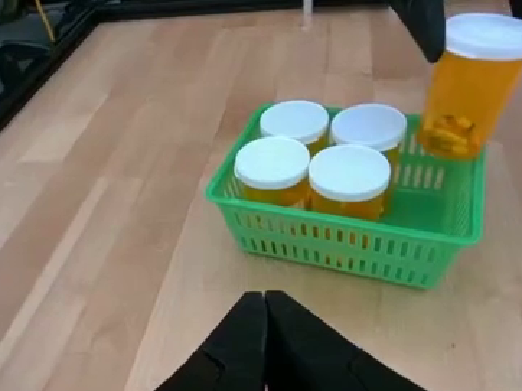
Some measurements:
1. Is the pill bottle near (493, 41) over 5.4 cm wide?
Options: No | Yes
No
2. Imagine someone sliding the small bright green plastic basket near (400, 250) over to the pill bottle near (493, 41). Right or left, in the image?
Options: left | right
right
3. Relative to the photo, should the small bright green plastic basket near (400, 250) be pushed down or up so it arrives at the pill bottle near (493, 41)?
Options: up | down
up
